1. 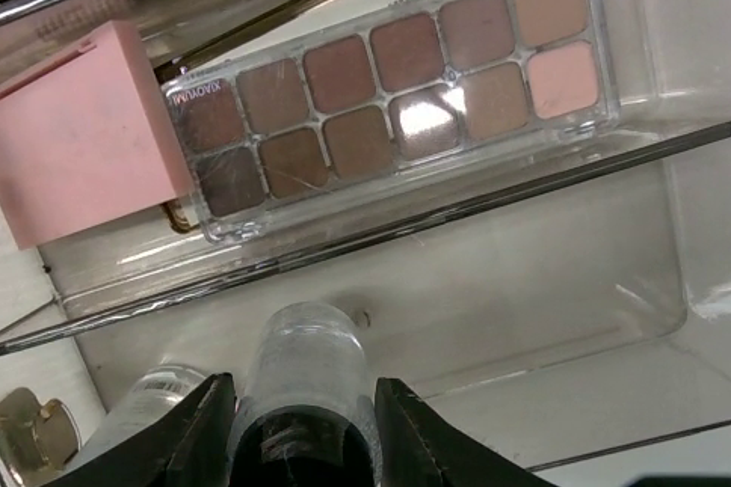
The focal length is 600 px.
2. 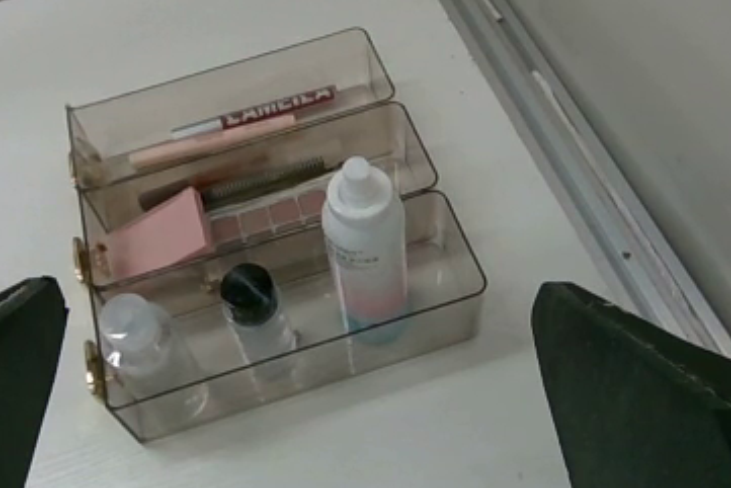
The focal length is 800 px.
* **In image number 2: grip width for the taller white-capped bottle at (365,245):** 41 mm.
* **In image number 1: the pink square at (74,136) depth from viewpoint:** 178 mm.
